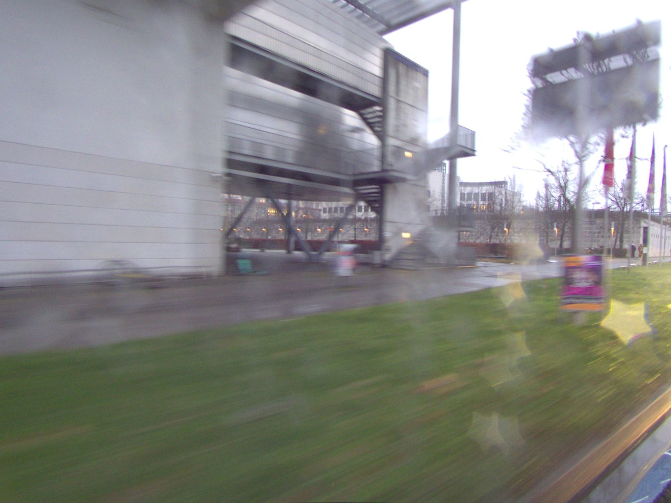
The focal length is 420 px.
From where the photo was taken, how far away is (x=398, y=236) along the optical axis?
2139 centimetres

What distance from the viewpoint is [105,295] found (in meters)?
9.64

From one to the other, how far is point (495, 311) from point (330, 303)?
3432mm

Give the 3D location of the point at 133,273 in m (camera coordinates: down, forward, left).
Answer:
(0.58, 11.65, 5.57)

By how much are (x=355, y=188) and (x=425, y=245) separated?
16.9ft

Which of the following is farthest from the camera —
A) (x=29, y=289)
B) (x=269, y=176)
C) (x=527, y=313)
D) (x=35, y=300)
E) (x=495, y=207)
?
(x=495, y=207)

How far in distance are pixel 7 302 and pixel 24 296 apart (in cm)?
67

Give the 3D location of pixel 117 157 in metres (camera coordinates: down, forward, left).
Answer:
(-2.57, 11.91, 6.18)

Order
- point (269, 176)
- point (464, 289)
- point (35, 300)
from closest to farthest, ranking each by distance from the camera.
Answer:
point (35, 300)
point (464, 289)
point (269, 176)

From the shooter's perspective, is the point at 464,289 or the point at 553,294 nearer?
the point at 553,294

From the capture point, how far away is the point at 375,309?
7.51 m

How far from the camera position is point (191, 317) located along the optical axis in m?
7.31

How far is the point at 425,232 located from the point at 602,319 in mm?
15528

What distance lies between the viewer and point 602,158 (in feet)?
45.5

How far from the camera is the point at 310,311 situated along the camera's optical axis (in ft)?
26.4

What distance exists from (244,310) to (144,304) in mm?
2150

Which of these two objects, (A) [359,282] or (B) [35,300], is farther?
(A) [359,282]

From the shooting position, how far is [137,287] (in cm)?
1085

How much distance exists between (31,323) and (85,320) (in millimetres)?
718

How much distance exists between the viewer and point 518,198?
6090 cm

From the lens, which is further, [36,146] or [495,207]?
[495,207]

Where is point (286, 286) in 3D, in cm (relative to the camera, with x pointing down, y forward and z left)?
(95, 1188, 139)

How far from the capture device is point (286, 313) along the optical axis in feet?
26.0
